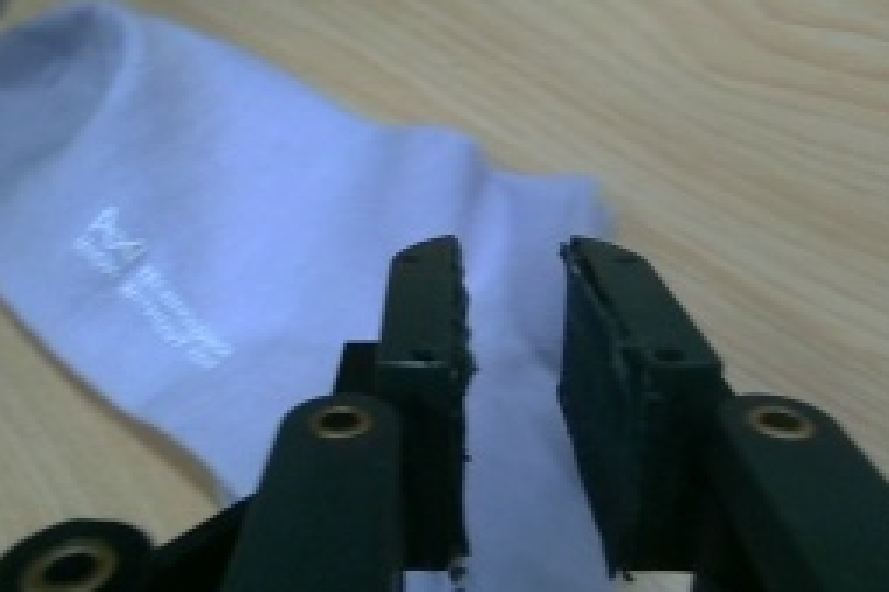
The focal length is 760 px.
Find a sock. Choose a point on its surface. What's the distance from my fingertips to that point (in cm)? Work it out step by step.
Where the fingertips would meet: pixel (507, 296), depth ≈ 11.2 cm
Sock: pixel (187, 208), depth ≈ 17.4 cm
Forward = object depth − fingertip depth = 17.4 − 11.2 = 6.2 cm
Right of the fingertips ≈ -6.8 cm
Down from the fingertips ≈ -1.6 cm
Total distance = √(forward² + right² + down²) = √(6.2² + (-6.8)² + (-1.6)²) = 9.3 cm
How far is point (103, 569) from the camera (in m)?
0.057
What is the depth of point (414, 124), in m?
0.183
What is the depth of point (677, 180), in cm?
16.7
